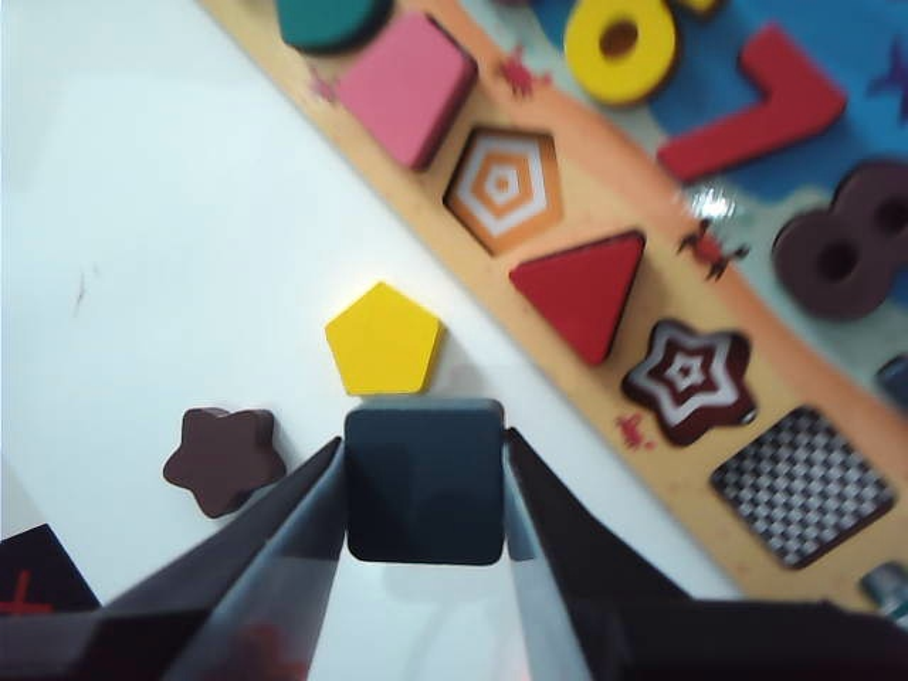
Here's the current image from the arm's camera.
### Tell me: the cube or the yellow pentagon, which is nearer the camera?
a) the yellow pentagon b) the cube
b)

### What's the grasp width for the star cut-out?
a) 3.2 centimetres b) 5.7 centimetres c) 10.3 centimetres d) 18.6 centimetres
a)

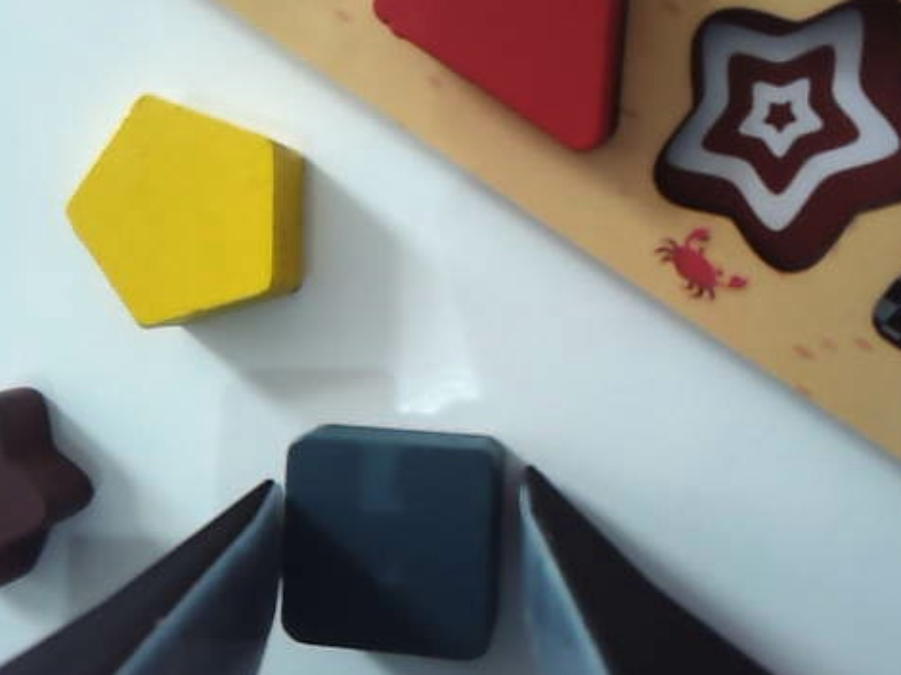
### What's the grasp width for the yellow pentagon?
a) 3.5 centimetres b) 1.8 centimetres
a)

